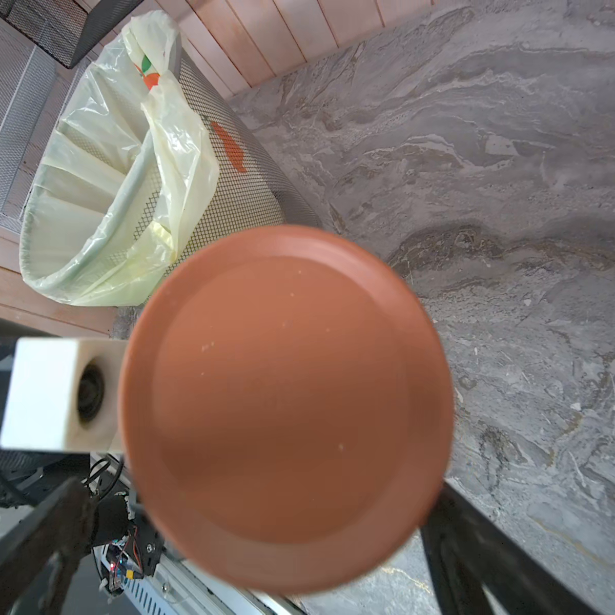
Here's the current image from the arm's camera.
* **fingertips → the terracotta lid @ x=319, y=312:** 0.053 meters
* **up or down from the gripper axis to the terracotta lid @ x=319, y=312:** up
